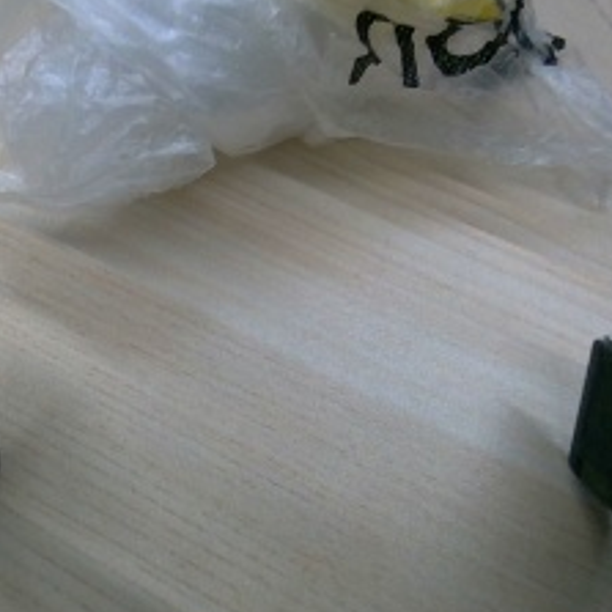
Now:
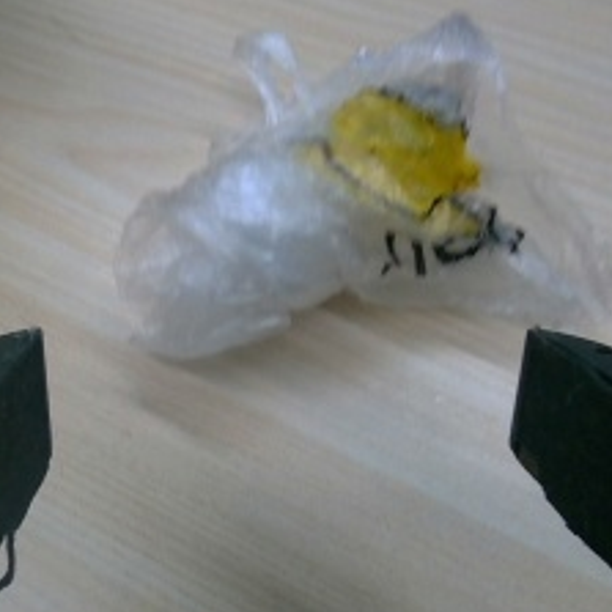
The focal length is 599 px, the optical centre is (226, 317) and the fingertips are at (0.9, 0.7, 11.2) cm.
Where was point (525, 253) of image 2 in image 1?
[567, 65]
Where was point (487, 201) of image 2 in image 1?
out of view
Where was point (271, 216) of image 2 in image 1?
out of view
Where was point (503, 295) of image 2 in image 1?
[532, 134]
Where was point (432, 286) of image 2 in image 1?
[426, 111]
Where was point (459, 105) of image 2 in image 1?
out of view
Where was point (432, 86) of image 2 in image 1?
out of view
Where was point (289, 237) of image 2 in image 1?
[201, 4]
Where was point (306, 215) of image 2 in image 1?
out of view
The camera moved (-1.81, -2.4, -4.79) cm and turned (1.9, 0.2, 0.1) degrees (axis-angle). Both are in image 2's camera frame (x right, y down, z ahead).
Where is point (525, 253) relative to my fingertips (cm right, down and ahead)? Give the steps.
Same point in image 1: (567, 65)
Lens distortion: small
With the camera's turn undone = (567, 65) rotated by (-1.9, -0.2, -0.1) degrees = (559, 88)
Disparity in y = 88 - 253 = -165 px
Pixels from centre = 88 - 317 = -229 px
Depth = (focal length * move down - pixels from centre * move ahead) / disparity = (599 * (-2.4) - (-229) * (-4.79)) / (-165) = (-1437.6 - 1096.91) / (-165) = -2534.51 / (-165) = 15.4 cm
Right of the camera = (x - centre x) * depth / focal length = (525 - 226) * 15.4 / 599 = 7.7 cm
Down from the camera = (y - centre y) * depth / focal length = (253 - 317) * 15.4 / 599 = -1.6 cm
From the fingertips = (right, down, depth) - fingertips = (7.7, -1.6, 15.4) - (0.9, 0.7, 11.2) = (6.8, -2.3, 4.2) cm
Between the fingers? no
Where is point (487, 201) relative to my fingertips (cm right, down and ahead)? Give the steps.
Same point in image 1: out of view, so can't triangulate
Depth ~ 14.6 cm
Right of the camera = (x - centre x) * depth / focal length = (487 - 226) * 14.6 / 599 = 6.4 cm
Down from the camera = (y - centre y) * depth / focal length = (201 - 317) * 14.6 / 599 = -2.8 cm
From the fingertips = (right, down, depth) - fingertips = (6.4, -2.8, 14.6) - (0.9, 0.7, 11.2) = (5.5, -3.5, 3.4) cm
Between the fingers? no
